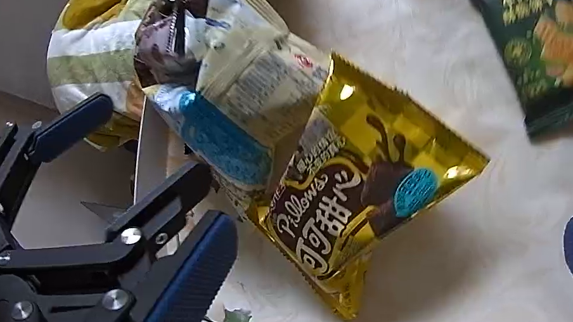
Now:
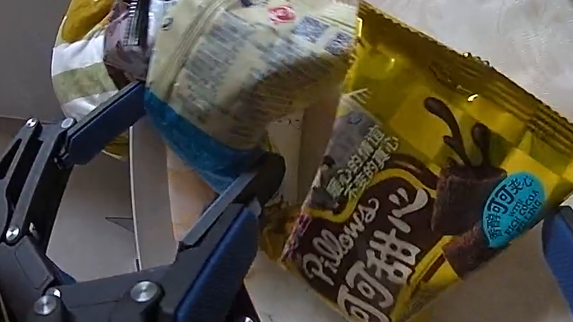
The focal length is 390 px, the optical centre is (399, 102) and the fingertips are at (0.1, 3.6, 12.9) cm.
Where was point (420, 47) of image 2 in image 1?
[366, 82]
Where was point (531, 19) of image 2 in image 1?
[469, 72]
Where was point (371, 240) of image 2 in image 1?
[320, 202]
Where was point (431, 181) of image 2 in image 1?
[364, 168]
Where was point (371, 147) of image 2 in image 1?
[327, 142]
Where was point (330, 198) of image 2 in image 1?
[298, 172]
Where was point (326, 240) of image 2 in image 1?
[293, 203]
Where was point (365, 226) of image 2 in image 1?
[317, 193]
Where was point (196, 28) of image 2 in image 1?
[247, 57]
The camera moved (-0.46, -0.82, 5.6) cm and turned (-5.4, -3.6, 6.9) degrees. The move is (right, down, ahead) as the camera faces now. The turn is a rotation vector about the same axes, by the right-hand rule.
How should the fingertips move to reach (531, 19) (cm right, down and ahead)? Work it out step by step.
In image 1: (469, 72)
Lens distortion: too large to triangulate
Depth ≈ 13.9 cm
Right of the camera ≈ 5.0 cm
Down from the camera ≈ -3.2 cm
From the fingertips = (right, down, depth) − fingertips = (5.0, -3.2, 13.9) − (0.1, 3.6, 12.9) = (4.9, -6.8, 1.0) cm
Between the fingers? no
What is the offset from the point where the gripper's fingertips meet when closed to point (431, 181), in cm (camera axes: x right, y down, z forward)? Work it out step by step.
In image 1: (364, 168)
Lens distortion: small
With the camera's turn undone = (364, 168) rotated by (5.4, 3.6, -6.9) degrees = (395, 133)
Parallax in y = 133 − 181 = -48 px
Pixels from centre = 133 − 102 = 31 px
Depth = (focal length × move down − pixels from centre × move ahead) ÷ parallax = (390 × (-0.82) − 31 × 5.6) ÷ (-48) = (-319.8 − 173.6) ÷ (-48) = -493.4 ÷ (-48) = 10.3 cm
Right of the camera = (x − centre x) × depth ÷ focal length = (431 − 399) × 10.3 ÷ 390 = 0.8 cm
Down from the camera = (y − centre y) × depth ÷ focal length = (181 − 102) × 10.3 ÷ 390 = 2.1 cm
From the fingertips = (right, down, depth) − fingertips = (0.8, 2.1, 10.3) − (0.1, 3.6, 12.9) = (0.7, -1.5, -2.6) cm
Between the fingers? no
